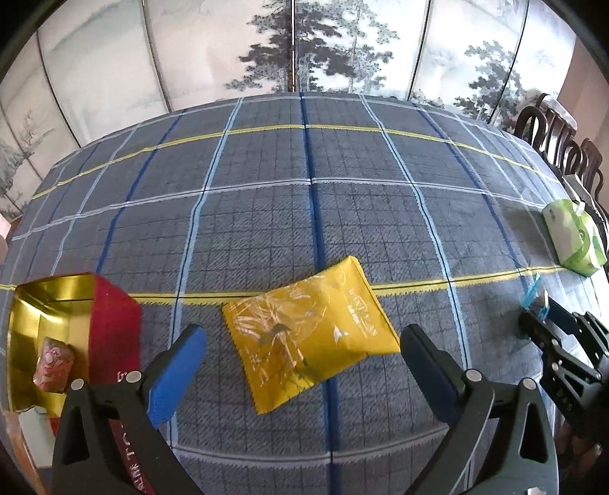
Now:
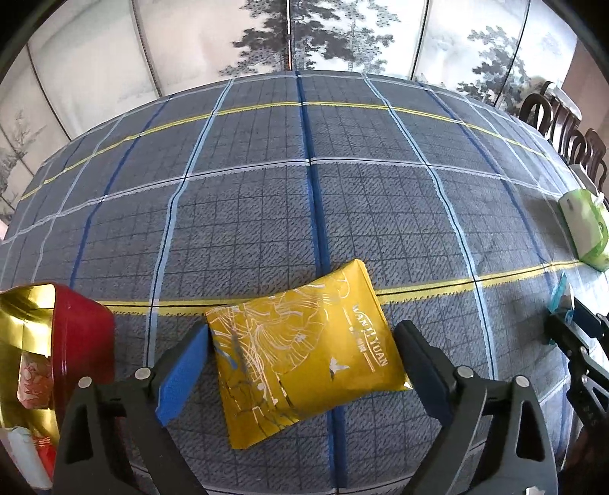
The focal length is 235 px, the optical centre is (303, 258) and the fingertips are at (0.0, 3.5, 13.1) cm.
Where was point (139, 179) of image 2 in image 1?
[161, 188]
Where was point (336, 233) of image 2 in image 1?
[331, 241]
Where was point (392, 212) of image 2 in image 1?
[378, 224]
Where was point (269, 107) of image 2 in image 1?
[276, 129]
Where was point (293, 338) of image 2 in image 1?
[305, 315]
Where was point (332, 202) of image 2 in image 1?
[328, 215]
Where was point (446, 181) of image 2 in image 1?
[428, 197]
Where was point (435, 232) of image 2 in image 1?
[414, 241]
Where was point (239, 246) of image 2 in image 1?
[253, 250]
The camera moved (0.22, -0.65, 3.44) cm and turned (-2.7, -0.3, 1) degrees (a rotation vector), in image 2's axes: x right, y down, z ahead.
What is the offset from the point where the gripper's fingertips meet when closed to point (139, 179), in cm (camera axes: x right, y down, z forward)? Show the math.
In image 1: (161, 188)
Lens distortion: too large to triangulate
Depth ≈ 17.2 cm
Right of the camera ≈ -15.4 cm
Down from the camera ≈ -7.5 cm
Offset = (right, down, depth) − fingertips = (-15.4, -7.5, 17.2) − (0.0, 3.5, 13.1) = (-15.4, -11.0, 4.1) cm
Between the fingers? no
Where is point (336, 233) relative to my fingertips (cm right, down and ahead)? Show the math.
In image 1: (331, 241)
Lens distortion: small
Without the rotation = (331, 241) rotated by (2.7, 0.3, -1) degrees = (332, 229)
Parallax in x = 332 − 336 = -4 px, too small to triangulate
Depth ≈ 14.0 cm
Right of the camera = (x − centre x) × depth ÷ focal length = (336 − 303) × 14.0 ÷ 235 = 2.0 cm
Down from the camera = (y − centre y) × depth ÷ focal length = (233 − 258) × 14.0 ÷ 235 = -1.5 cm
Offset = (right, down, depth) − fingertips = (2.0, -1.5, 14.0) − (0.0, 3.5, 13.1) = (2.0, -5.0, 0.9) cm
Between the fingers? no
